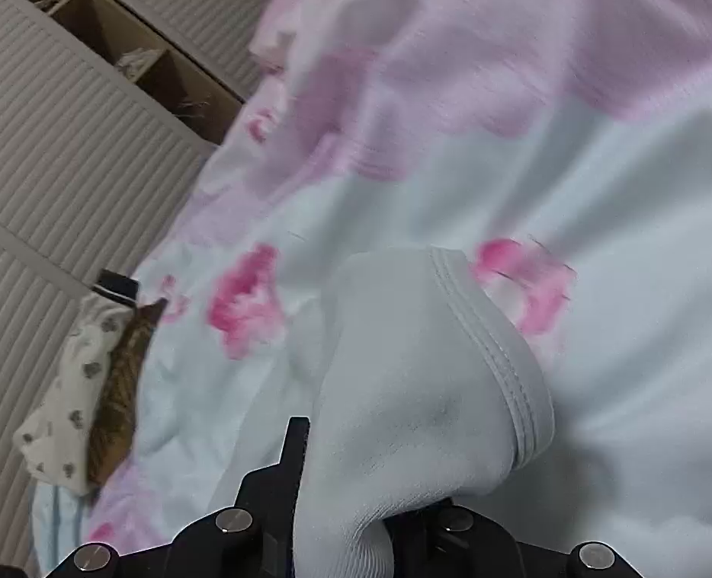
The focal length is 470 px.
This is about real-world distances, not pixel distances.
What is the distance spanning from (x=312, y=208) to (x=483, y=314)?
7.16 inches

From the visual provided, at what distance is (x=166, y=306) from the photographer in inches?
20.23

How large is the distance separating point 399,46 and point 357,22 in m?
0.054

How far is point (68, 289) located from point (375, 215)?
1.237 meters

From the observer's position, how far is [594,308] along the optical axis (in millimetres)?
143

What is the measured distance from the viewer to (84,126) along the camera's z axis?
1.240 meters

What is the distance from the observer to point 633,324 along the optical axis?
12.9 centimetres

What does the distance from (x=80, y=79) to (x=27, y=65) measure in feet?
0.659

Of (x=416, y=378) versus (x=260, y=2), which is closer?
(x=416, y=378)

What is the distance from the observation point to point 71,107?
1.209m

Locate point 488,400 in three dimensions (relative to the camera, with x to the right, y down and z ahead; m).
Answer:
(0.026, 0.022, 0.089)

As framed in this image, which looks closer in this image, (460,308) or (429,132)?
(460,308)

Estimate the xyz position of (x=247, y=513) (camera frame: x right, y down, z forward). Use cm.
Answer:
(-2.0, 4.2, 8.0)

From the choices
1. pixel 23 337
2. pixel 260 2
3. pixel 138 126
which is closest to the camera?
pixel 23 337

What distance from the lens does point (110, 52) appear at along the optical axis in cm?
151.4

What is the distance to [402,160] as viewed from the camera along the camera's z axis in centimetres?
23.2

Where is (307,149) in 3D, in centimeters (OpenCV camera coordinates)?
(-3.6, -10.6, 34.5)

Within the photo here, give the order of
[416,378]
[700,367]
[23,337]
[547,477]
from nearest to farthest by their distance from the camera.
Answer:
[416,378], [700,367], [547,477], [23,337]

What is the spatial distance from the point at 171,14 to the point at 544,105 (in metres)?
1.746

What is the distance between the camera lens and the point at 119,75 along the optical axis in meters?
1.321

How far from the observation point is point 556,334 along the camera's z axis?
149mm

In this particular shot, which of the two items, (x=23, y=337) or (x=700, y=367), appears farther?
(x=23, y=337)

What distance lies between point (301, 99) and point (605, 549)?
31.9 cm
